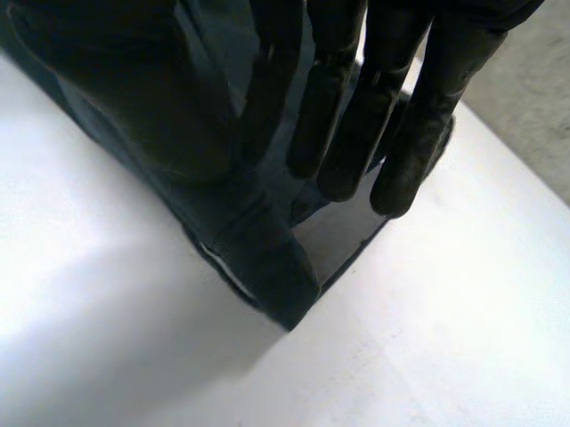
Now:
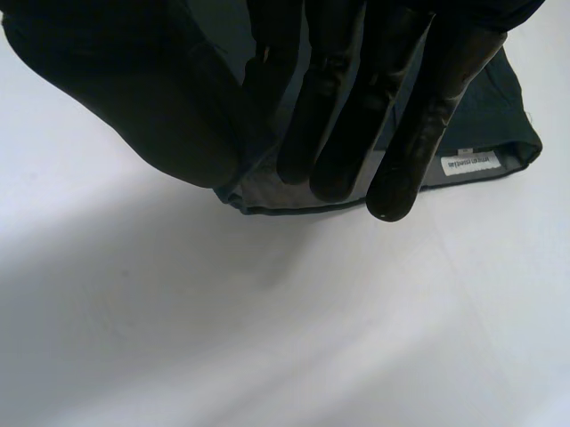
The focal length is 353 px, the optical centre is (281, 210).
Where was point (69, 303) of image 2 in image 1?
out of view
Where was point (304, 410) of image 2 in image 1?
out of view
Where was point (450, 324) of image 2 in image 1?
out of view
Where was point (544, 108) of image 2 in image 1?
[470, 205]
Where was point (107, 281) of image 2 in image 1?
out of view
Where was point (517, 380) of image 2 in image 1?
out of view
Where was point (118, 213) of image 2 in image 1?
out of view
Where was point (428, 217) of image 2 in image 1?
[397, 377]
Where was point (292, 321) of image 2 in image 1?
out of view
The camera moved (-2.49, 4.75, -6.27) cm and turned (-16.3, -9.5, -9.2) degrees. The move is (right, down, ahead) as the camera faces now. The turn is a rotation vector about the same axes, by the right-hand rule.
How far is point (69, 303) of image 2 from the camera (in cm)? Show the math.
In image 1: out of view, so can't triangulate
Depth by eye ~ 18.5 cm
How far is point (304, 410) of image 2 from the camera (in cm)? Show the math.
In image 1: out of view, so can't triangulate
Depth by eye ~ 20.8 cm
